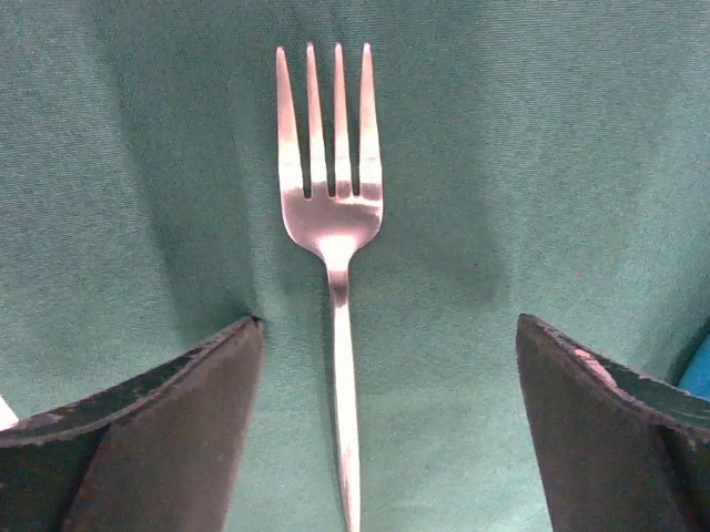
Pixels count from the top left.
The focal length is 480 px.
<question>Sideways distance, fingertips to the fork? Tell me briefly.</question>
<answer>Something like 1.5 cm left.</answer>
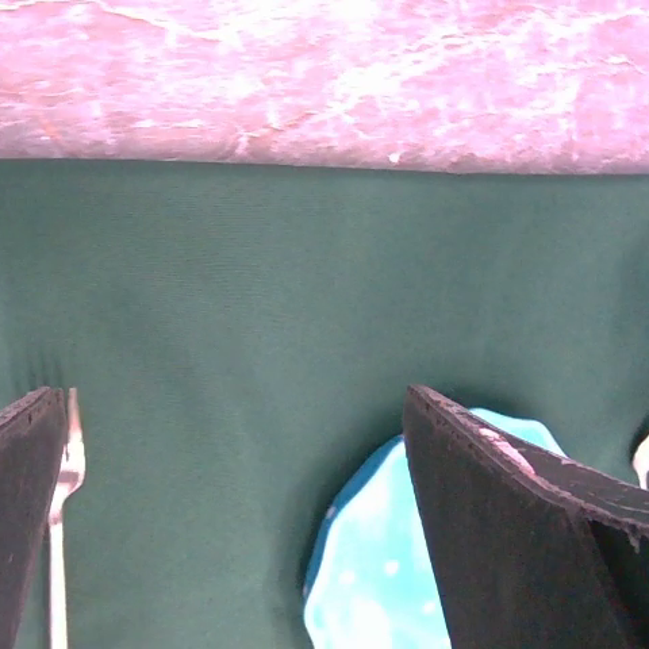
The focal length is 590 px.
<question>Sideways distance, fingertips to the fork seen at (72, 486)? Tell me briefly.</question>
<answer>Something like 7.5 cm left.</answer>
